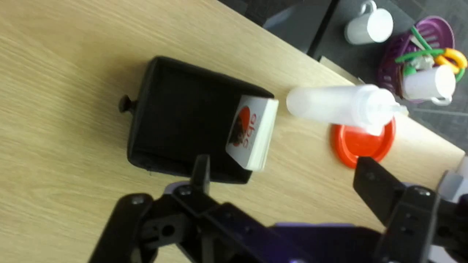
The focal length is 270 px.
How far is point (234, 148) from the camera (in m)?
0.388
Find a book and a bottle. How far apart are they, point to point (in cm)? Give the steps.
Book: at (247, 145), depth: about 34.2 cm
Bottle: at (361, 106), depth: about 30.3 cm
Gap across the image: about 13.5 cm
Depth gap = 34.2 - 30.3 = 3.9 cm
Total distance = sqrt(gap across the image^2 + depth gap^2) = sqrt(13.5^2 + 3.9^2) = 14.1 cm
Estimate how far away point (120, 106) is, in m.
0.337
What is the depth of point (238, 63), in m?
0.412
